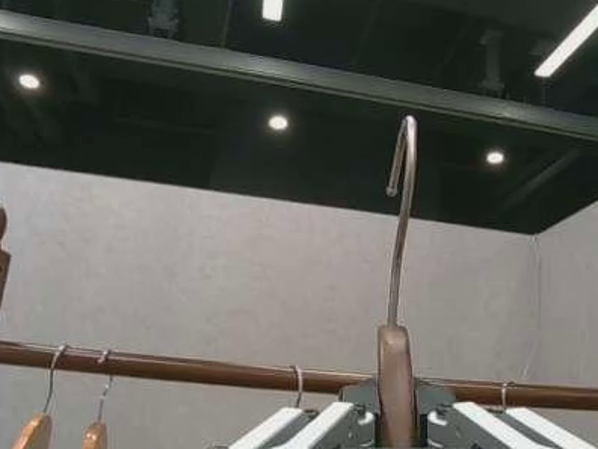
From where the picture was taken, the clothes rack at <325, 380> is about 56.4 cm away.
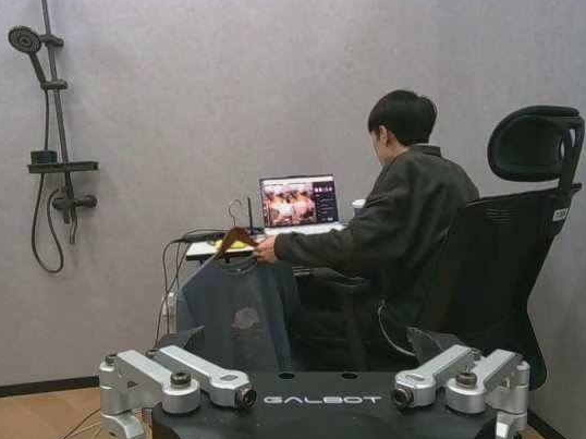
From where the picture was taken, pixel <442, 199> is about 113.0 cm away.
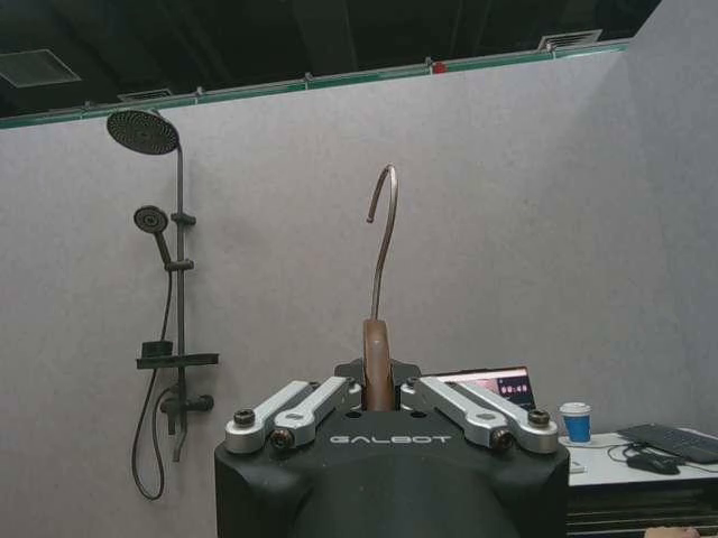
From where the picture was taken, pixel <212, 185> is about 180.5 cm away.
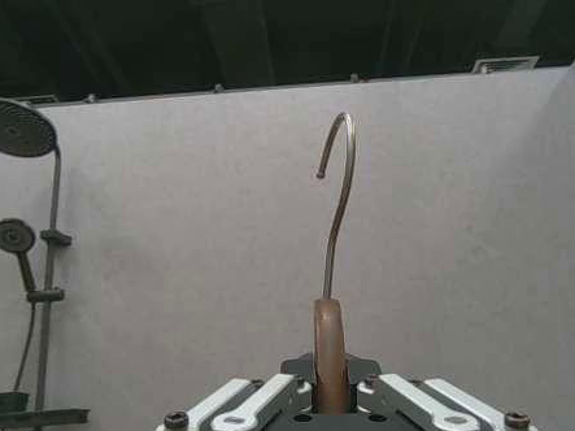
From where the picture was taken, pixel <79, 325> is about 158.8 cm away.
